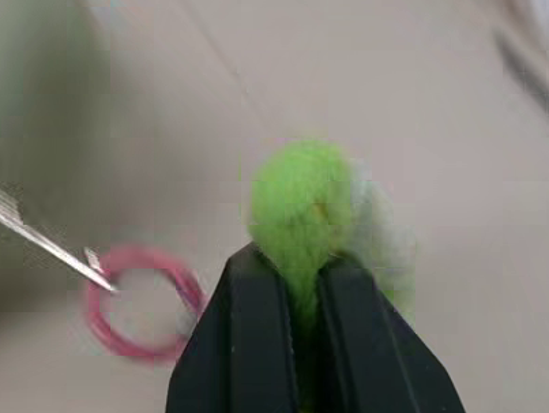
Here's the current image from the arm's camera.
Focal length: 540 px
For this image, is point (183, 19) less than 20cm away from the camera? no
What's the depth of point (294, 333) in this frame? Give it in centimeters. I'd estimate 8cm.
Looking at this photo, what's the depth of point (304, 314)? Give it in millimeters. 79mm.
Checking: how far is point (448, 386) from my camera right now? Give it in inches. I'd say 3in.
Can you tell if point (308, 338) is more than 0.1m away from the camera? no
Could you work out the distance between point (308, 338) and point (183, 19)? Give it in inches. The distance is about 11in.
